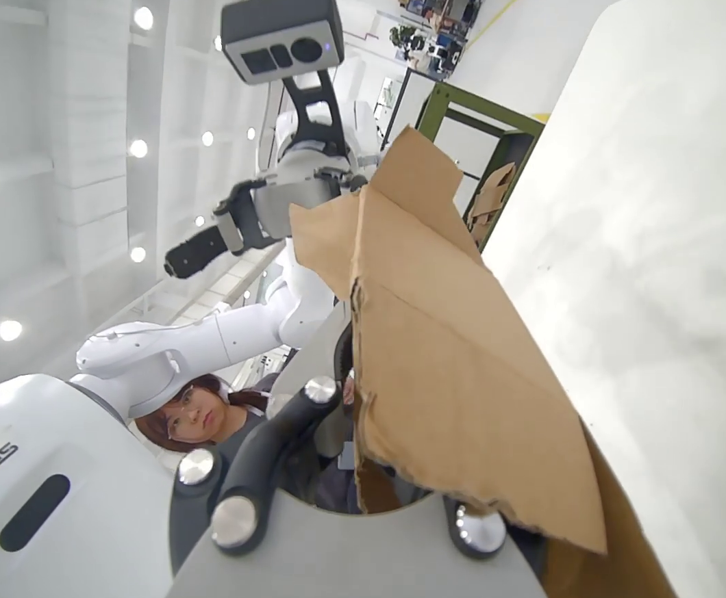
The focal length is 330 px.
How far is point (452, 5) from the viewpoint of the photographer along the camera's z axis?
4.248 meters

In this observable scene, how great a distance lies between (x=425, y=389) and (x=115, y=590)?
1.314ft

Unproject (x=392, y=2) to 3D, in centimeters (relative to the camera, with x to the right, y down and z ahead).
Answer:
(46.1, -480.9, 500.2)

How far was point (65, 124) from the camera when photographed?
3280mm

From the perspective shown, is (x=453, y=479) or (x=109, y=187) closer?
(x=453, y=479)

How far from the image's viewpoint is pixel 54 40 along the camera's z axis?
2.875m

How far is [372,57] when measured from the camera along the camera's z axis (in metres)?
5.612

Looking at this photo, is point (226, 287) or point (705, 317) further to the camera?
point (226, 287)

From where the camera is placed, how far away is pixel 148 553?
31.3 cm

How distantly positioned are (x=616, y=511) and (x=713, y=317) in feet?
0.715

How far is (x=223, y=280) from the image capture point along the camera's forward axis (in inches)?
239.12

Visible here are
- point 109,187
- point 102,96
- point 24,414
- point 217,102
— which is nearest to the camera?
point 24,414

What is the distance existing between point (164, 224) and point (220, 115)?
77.60 inches

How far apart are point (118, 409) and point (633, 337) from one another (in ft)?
2.000

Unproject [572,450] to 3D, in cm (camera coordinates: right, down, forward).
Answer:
(5.4, 4.0, 8.2)

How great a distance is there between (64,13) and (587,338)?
4.906 metres

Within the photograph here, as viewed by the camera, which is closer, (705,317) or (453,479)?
(453,479)

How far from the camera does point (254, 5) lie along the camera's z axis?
0.556 feet

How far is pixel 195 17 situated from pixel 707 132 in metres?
5.851

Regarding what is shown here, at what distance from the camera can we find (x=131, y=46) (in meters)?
3.665

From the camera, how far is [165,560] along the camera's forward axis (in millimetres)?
319

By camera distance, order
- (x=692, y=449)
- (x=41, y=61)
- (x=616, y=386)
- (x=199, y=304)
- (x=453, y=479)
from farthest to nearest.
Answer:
1. (x=199, y=304)
2. (x=41, y=61)
3. (x=616, y=386)
4. (x=692, y=449)
5. (x=453, y=479)

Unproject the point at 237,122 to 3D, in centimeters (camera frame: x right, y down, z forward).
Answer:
(-219.4, -304.4, 555.9)
